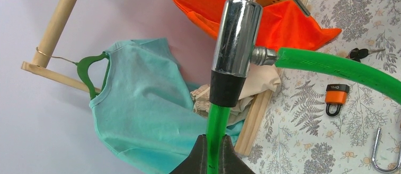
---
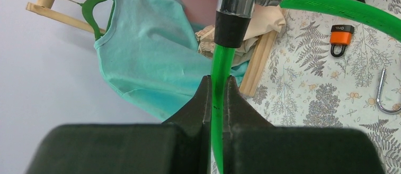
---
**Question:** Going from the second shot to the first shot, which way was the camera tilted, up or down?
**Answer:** Up

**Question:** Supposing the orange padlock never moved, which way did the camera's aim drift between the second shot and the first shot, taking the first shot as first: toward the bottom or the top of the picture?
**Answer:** The bottom

